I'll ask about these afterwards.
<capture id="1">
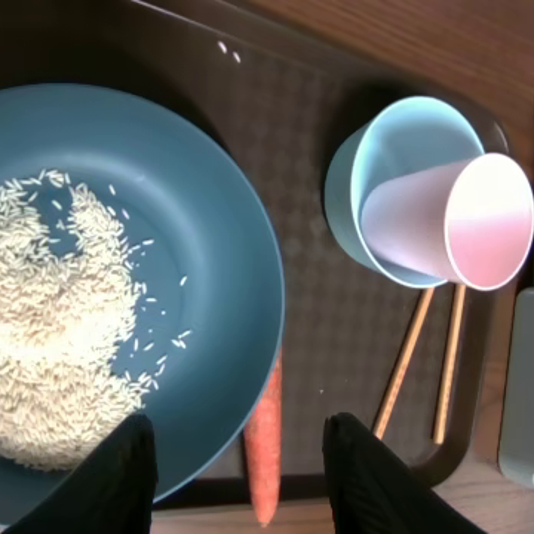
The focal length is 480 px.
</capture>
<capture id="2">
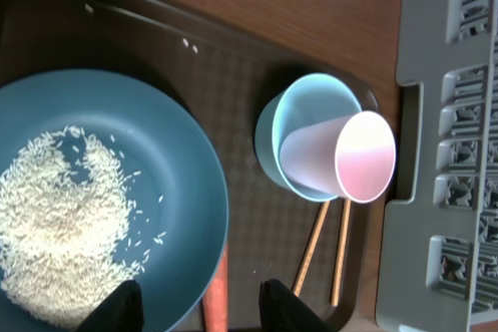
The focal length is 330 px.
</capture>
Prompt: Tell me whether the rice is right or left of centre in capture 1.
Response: left

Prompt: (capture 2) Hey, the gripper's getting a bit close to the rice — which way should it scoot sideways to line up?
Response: left

